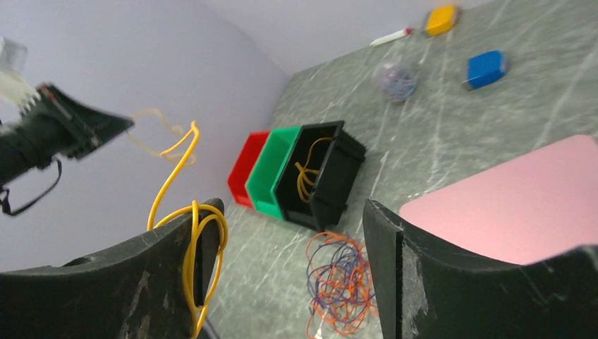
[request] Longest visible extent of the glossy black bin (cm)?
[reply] 19.0 cm
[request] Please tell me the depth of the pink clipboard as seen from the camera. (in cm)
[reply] 31.7 cm
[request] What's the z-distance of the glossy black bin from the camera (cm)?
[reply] 49.5 cm
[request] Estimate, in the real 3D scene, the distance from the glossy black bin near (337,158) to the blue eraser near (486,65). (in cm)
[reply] 24.4 cm
